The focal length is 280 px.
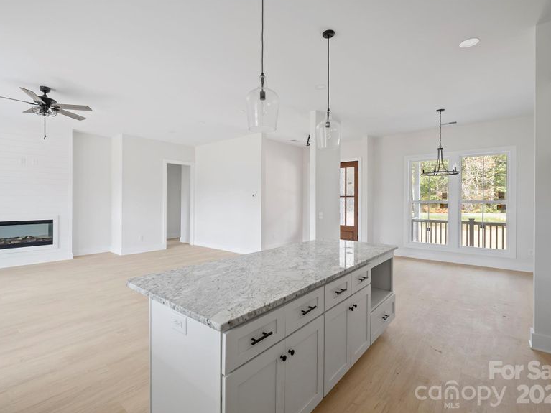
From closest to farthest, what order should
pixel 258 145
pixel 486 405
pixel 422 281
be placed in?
1. pixel 486 405
2. pixel 422 281
3. pixel 258 145

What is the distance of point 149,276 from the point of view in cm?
168

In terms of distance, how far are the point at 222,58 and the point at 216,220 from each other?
4.83m

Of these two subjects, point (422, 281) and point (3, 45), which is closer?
point (3, 45)

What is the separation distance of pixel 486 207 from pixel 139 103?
647cm

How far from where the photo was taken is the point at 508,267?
207 inches

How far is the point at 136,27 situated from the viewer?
7.87 feet

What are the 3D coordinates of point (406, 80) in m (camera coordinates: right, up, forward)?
(1.61, 1.56, 3.50)

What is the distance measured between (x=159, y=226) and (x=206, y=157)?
85.2 inches

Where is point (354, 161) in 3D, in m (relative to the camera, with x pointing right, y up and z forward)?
(1.95, 1.12, 6.99)

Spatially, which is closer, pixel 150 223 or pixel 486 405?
pixel 486 405

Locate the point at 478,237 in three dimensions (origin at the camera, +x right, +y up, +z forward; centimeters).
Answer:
(395, -60, 557)

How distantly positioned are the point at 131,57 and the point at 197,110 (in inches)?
69.5

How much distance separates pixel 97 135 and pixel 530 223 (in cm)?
895

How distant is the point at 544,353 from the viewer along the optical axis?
2.45m

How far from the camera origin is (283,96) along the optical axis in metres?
4.00

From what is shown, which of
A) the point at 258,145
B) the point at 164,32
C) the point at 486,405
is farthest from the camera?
the point at 258,145

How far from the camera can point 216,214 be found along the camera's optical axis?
23.8 feet

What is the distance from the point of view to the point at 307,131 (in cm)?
611

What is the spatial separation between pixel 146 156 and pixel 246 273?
19.8 feet

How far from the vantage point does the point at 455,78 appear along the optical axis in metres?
3.48

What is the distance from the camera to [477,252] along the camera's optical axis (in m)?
5.54

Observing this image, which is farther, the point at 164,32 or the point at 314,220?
the point at 314,220
